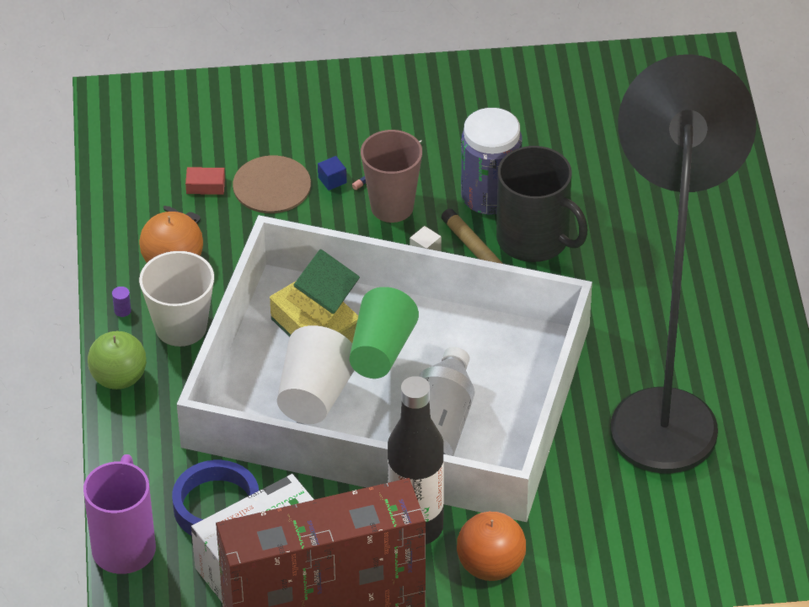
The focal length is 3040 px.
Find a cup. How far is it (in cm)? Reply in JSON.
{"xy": [391, 173], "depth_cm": 356.4}
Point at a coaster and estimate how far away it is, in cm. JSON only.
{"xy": [271, 184], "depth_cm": 368.0}
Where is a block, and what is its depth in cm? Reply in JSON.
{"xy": [205, 180], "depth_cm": 366.4}
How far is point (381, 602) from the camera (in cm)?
319.5
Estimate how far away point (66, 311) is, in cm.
448.9
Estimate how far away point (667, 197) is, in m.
3.67
